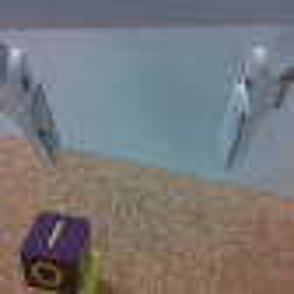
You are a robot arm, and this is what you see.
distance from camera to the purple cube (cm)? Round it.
22 cm
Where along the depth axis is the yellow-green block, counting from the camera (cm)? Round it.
24 cm
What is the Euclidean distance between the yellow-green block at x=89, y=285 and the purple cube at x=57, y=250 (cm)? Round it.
4 cm
